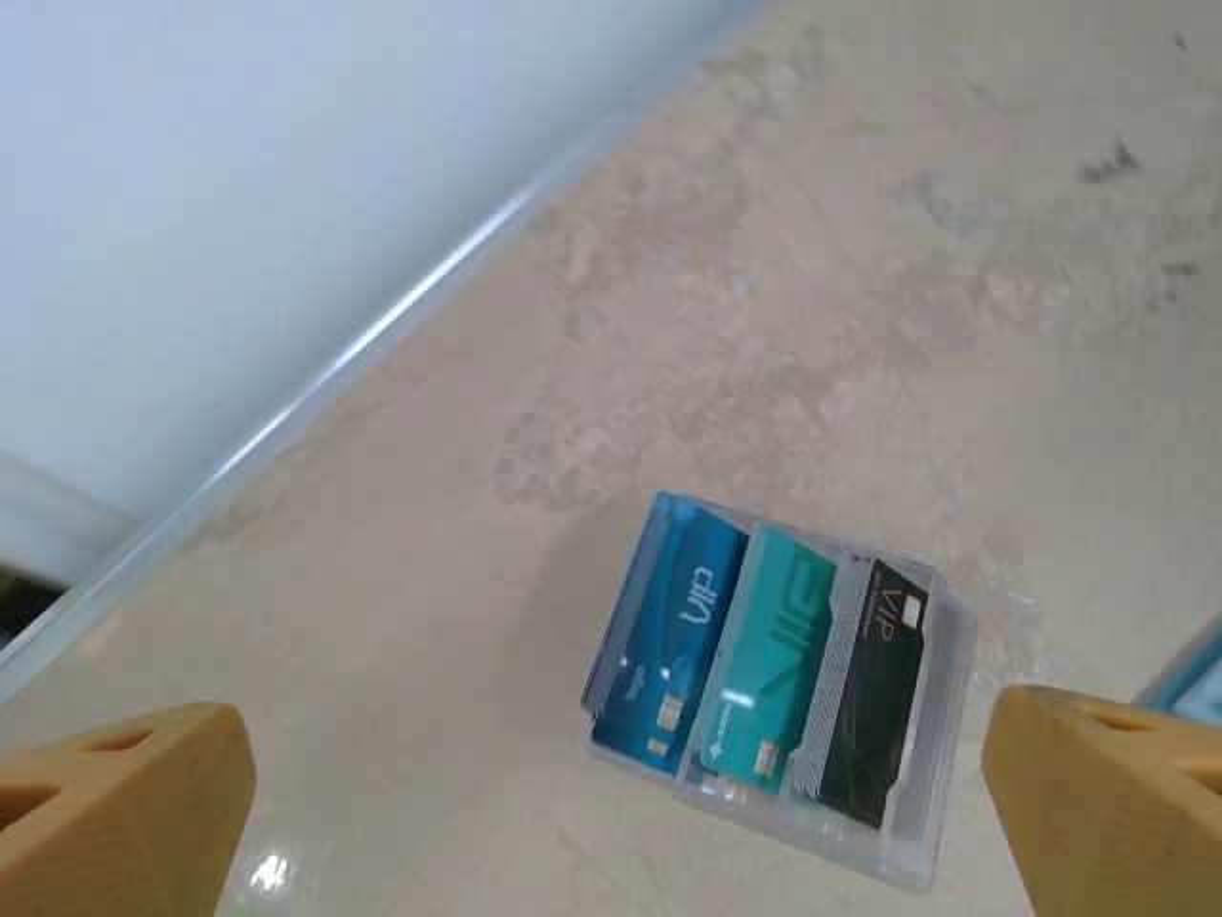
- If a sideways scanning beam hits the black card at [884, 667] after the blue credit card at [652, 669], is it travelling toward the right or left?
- Right.
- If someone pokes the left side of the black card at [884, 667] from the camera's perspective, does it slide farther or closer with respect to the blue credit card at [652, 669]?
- Farther.
